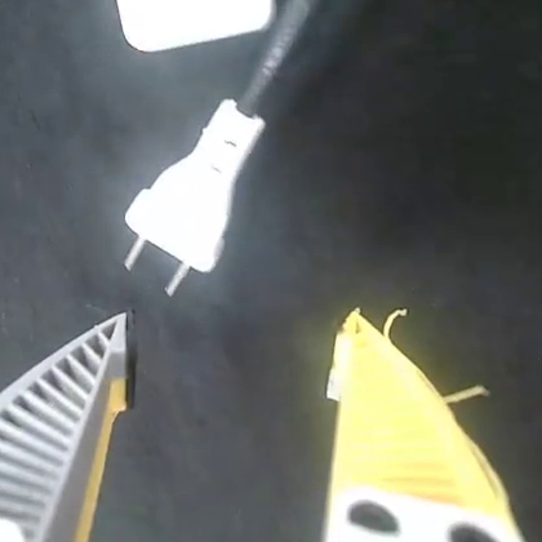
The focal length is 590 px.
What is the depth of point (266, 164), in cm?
13.4
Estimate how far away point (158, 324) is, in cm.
15.7
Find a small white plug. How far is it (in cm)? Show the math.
Position in the image: (180, 214)
Endpoints: (163, 249), (247, 116)
Size in pixels = sqrt((247 - 163)**2 + (249 - 116)**2) = 157 px
Actual size ~ 3.5 cm
Distance = focal length * actual size / size in pixels = 590 * 3.5 / 157 = 13.2 cm
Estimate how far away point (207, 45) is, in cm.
13.0
